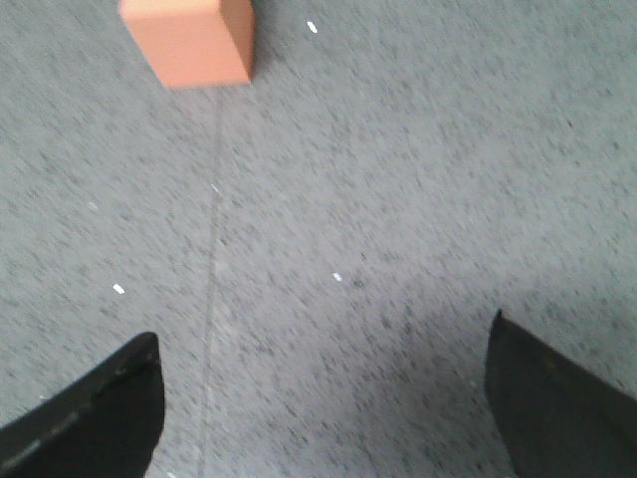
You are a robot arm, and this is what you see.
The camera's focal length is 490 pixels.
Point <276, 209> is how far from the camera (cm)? Close to 29.3 cm.
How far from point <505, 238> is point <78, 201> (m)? About 0.258 m apart.
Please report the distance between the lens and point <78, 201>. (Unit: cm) Approximately 31.2 cm.
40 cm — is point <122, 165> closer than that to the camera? yep
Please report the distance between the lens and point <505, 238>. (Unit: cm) Somewhere near 26.9 cm.
